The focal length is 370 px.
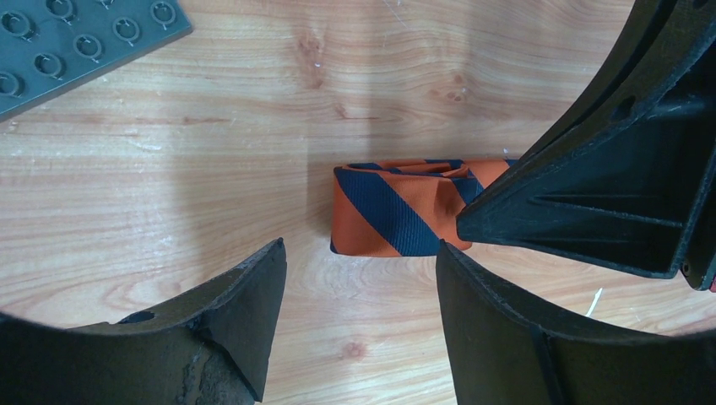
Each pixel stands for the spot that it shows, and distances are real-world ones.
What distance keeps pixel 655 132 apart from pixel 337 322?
17.6 cm

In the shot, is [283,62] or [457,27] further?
[457,27]

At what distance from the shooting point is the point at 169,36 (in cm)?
15.7

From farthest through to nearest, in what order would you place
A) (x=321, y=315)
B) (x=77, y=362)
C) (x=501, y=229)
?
1. (x=321, y=315)
2. (x=501, y=229)
3. (x=77, y=362)

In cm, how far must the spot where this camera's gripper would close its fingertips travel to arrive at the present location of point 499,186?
6.4

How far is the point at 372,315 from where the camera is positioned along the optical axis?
224mm

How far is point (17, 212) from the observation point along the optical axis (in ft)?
0.503

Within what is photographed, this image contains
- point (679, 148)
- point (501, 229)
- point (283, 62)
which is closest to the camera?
point (679, 148)

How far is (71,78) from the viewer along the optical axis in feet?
0.478

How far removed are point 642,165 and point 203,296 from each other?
14.7cm

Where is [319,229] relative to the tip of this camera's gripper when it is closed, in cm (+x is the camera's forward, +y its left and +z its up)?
(5.4, 2.4, 0.4)

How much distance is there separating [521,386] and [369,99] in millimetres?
166

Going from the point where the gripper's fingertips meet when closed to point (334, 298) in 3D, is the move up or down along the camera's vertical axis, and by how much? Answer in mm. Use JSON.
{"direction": "down", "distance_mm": 37}

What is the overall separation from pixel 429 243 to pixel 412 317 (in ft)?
0.250

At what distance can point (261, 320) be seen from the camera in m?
0.111

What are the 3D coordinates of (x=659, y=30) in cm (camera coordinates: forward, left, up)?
(11.5, -9.4, 5.6)

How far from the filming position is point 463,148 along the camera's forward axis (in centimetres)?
23.1

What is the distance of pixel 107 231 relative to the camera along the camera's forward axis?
16.6 cm

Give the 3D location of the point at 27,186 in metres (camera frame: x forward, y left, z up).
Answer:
(0.153, 0.143, 0.008)

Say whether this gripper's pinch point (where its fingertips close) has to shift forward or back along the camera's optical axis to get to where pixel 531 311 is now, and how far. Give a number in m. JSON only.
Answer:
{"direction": "back", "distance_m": 0.070}

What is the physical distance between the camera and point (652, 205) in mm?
131

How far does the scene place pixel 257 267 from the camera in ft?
0.358

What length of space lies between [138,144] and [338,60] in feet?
0.348

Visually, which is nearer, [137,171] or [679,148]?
[679,148]

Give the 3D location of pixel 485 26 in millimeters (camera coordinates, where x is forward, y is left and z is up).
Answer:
(224, -75, 111)

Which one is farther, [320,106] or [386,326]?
[386,326]

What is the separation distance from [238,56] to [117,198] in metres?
0.087
